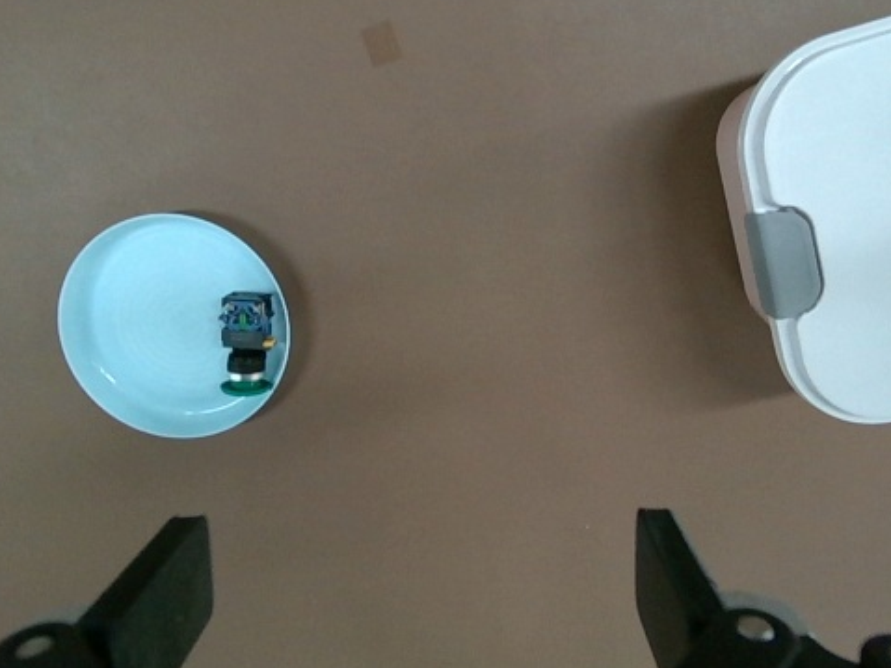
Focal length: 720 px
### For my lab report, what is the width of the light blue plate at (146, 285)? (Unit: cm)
That'd be about 18 cm.

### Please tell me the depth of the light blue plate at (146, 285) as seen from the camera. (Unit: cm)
It's 58 cm away.

